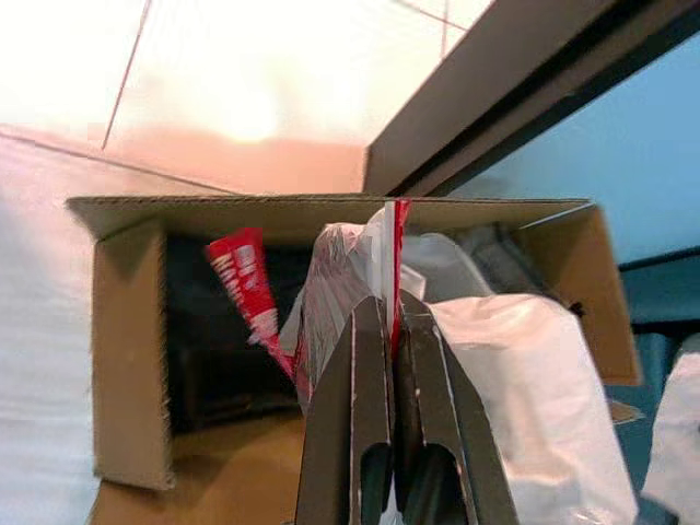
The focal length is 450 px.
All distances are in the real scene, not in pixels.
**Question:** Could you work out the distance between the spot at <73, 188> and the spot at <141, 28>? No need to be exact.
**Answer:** 290 mm

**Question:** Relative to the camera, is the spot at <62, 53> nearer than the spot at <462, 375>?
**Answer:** No

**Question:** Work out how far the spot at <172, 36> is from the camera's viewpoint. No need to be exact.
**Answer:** 711 mm

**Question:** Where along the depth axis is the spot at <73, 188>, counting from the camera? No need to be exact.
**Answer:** 589 mm

